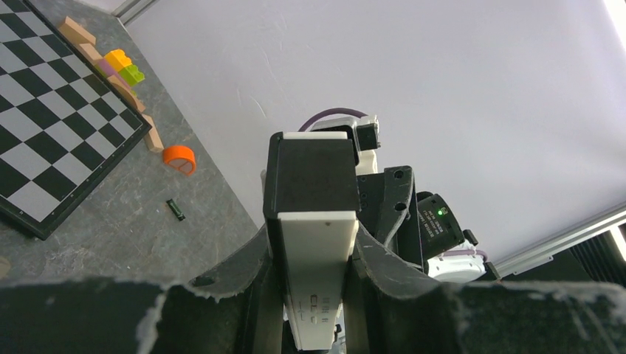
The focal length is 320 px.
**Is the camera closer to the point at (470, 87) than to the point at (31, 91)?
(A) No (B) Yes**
A

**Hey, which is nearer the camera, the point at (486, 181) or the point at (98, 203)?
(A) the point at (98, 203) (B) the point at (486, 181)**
A

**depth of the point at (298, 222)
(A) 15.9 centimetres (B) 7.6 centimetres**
B

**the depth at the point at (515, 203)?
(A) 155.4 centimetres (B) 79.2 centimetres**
B

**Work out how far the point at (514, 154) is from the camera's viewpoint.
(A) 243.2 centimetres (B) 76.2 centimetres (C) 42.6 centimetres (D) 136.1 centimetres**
B

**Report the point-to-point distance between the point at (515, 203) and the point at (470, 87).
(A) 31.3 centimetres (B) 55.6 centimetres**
A

